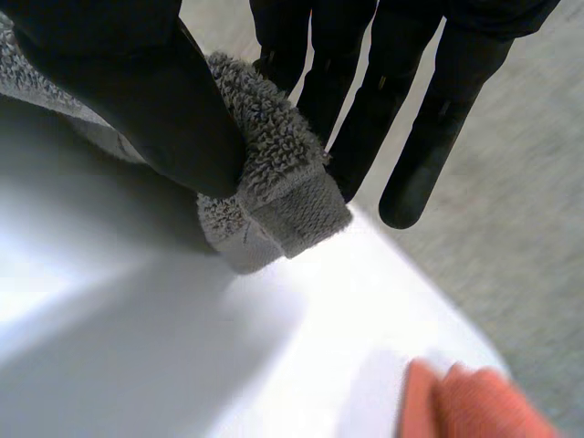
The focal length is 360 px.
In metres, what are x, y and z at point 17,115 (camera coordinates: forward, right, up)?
(0.207, -0.157, 0.058)

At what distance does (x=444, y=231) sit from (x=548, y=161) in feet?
0.535

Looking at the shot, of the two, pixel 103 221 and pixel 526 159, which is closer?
pixel 103 221

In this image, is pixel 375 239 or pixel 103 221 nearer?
pixel 103 221

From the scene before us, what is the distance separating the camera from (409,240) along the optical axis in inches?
22.62

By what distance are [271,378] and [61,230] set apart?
0.142m

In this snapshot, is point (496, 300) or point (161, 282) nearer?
point (161, 282)

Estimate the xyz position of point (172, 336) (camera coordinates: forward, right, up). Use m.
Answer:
(0.190, -0.061, -0.064)

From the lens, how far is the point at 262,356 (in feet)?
0.720

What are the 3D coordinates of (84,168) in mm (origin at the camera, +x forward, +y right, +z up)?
(216, -124, 29)

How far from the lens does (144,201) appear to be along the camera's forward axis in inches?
9.14

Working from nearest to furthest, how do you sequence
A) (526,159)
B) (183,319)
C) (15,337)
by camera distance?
(15,337)
(183,319)
(526,159)

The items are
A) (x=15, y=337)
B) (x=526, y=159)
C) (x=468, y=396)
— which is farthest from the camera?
(x=526, y=159)

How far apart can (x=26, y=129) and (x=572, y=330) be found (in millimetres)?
667

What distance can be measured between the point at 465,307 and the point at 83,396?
553 mm

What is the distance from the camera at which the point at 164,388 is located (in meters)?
0.171

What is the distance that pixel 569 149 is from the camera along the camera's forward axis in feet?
1.522

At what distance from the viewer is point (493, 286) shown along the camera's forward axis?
0.538m

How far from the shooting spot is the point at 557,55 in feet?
1.483

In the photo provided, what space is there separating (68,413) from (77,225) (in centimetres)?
9.2

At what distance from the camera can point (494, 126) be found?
1.634 ft

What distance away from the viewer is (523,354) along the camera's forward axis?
0.539 m
